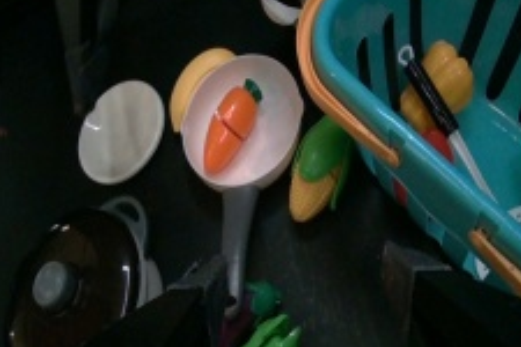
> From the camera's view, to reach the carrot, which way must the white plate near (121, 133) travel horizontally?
right
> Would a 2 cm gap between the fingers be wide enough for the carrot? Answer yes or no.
no
